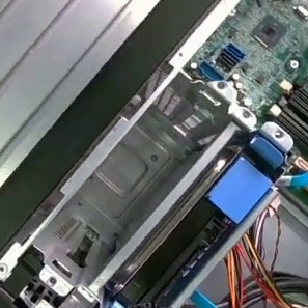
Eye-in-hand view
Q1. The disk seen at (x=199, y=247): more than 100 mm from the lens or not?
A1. yes

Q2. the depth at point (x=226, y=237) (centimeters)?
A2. I'd say 21.1 cm.

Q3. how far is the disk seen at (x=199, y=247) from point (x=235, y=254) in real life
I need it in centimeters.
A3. Roughly 10.0 cm in a straight line.

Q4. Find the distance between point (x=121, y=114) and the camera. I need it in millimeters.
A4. I'd estimate 187 mm.

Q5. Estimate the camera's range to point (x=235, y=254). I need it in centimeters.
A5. Approximately 29.4 cm.

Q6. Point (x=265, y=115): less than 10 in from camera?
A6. no

